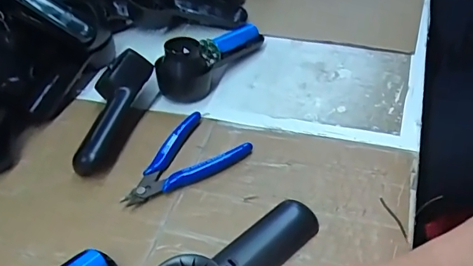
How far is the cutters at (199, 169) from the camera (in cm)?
41.0
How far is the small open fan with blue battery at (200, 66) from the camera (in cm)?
50.6
